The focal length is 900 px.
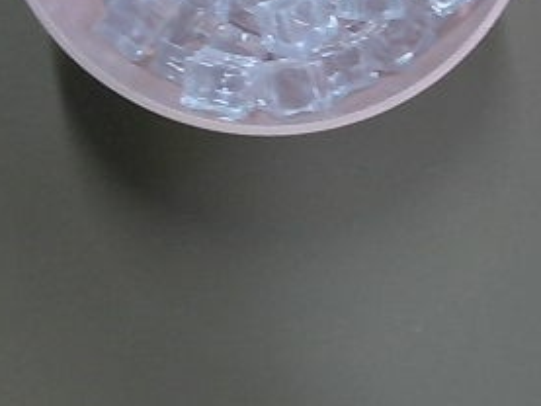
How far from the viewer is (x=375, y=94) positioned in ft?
1.093

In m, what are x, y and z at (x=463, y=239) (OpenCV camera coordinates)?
(0.089, 0.017, 0.417)

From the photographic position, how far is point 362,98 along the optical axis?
335mm

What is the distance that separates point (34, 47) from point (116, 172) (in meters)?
0.069

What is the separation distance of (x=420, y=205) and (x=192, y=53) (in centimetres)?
13.4

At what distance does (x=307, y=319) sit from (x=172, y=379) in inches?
2.61

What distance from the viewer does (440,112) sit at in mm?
413

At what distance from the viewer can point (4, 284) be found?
423 mm

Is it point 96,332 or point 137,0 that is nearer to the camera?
point 137,0

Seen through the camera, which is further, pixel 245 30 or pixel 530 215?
pixel 530 215

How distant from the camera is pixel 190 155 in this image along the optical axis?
0.417 m

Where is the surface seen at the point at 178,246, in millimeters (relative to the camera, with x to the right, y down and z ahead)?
(-42, 20, 420)

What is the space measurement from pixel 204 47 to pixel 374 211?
0.119 meters

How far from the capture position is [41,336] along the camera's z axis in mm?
424

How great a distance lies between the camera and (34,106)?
0.418 m

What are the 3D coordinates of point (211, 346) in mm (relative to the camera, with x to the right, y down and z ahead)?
(-26, 64, 423)

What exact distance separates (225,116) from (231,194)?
0.296 feet

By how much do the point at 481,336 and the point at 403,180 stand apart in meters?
0.080

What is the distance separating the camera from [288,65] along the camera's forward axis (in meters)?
0.345

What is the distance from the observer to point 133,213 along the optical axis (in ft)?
1.377

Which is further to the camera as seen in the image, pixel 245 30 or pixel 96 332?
pixel 96 332
